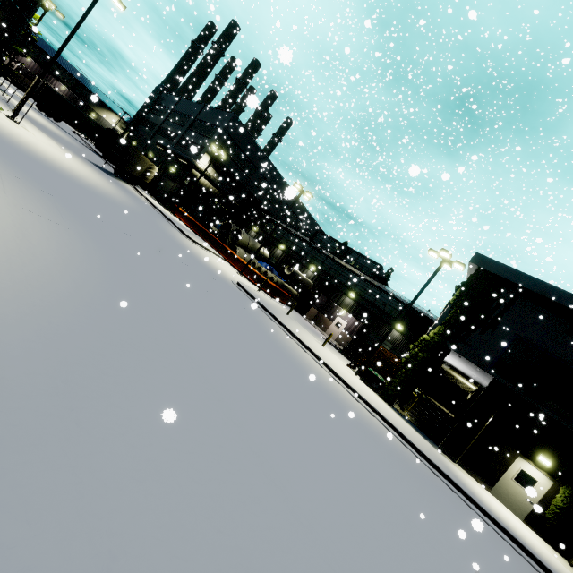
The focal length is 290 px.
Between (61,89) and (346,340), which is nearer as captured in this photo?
(346,340)

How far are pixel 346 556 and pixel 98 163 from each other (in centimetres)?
3919

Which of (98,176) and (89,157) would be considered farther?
(89,157)

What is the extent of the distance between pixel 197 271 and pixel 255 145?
3197cm

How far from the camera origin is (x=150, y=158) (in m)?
44.9

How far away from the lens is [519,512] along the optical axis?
13820mm

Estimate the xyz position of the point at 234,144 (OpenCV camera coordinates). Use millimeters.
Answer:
(-7124, -19302, 38969)

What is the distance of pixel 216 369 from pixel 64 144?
1194 inches

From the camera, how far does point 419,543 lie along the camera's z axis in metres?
5.99

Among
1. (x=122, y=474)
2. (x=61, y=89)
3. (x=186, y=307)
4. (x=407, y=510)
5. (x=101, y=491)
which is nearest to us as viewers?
(x=101, y=491)

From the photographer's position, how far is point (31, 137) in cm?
1780

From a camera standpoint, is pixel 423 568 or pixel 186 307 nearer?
pixel 423 568

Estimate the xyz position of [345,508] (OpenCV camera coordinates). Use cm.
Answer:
(108, 409, 529)

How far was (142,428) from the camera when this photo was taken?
376cm

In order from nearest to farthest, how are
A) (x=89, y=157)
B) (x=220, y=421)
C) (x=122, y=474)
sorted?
(x=122, y=474) < (x=220, y=421) < (x=89, y=157)

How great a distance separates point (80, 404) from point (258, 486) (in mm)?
2703

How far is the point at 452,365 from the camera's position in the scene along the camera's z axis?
78.7 feet

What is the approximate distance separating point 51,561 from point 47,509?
389mm

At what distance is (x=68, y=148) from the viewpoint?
2572 cm

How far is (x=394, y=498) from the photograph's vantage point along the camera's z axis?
7094mm

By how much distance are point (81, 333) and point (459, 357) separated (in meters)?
18.7

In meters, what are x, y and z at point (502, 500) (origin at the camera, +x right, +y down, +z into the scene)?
(10.74, 10.61, 14.23)

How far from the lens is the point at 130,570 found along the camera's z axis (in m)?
2.39
